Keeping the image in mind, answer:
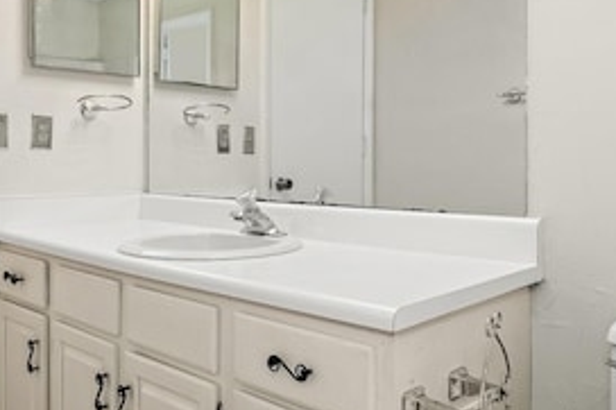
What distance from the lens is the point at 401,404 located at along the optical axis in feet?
3.37

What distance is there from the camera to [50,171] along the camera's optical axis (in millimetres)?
2136

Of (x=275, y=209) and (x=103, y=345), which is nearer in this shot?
(x=103, y=345)

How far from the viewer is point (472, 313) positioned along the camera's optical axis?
3.96 feet

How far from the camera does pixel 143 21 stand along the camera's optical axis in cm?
232

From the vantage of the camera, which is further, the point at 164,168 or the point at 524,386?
the point at 164,168

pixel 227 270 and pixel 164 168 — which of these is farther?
pixel 164 168

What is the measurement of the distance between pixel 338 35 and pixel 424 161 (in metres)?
0.47

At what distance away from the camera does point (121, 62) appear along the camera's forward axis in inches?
88.9

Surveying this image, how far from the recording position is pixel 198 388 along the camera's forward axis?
1.30 m

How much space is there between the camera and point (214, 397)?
4.17ft

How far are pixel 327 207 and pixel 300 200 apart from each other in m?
0.13

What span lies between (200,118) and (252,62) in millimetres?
300

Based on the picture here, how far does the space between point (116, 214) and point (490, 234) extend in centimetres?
142

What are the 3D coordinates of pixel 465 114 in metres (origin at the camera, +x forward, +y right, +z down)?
(1.51, 0.38, -0.22)

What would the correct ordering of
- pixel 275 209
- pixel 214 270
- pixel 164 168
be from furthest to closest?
1. pixel 164 168
2. pixel 275 209
3. pixel 214 270

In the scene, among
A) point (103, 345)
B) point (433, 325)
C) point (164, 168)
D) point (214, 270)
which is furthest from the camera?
point (164, 168)

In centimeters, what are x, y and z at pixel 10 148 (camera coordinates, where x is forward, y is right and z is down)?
(203, -98, -19)

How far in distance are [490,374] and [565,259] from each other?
0.30 meters

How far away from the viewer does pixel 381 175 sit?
1.68 meters

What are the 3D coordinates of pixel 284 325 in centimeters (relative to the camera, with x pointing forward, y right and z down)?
(113, -4, 21)

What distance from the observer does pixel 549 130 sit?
137 cm

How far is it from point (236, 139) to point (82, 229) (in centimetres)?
58
